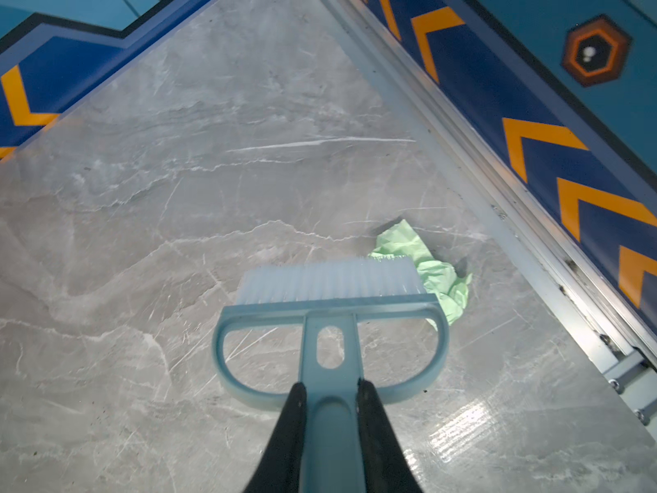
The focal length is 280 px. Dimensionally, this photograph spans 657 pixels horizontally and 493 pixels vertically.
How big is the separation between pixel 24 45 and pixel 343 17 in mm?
409

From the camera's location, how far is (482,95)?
311mm

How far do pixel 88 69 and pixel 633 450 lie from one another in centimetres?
75.3

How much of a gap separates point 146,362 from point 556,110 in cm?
48.1

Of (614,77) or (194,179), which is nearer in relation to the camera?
(614,77)

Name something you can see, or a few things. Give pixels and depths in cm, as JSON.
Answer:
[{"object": "blue brush", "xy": [331, 305], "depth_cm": 11.3}, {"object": "table", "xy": [139, 214], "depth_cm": 35.3}]

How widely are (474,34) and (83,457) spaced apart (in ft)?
1.950

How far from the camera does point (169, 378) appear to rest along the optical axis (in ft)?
1.029

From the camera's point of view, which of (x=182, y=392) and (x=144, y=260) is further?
(x=144, y=260)

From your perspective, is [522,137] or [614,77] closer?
[614,77]

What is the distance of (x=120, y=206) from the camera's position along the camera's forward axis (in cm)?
35.9

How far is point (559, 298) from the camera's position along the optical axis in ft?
0.922

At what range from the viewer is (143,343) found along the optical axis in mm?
325

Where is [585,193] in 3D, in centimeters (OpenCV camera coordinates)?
(25.1, -4.9, 26.5)

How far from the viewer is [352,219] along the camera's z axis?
1.012ft

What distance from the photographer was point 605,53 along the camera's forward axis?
7.38 inches

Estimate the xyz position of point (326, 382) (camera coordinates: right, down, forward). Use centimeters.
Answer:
(-0.1, 4.0, 8.8)

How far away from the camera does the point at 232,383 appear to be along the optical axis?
10.6 cm
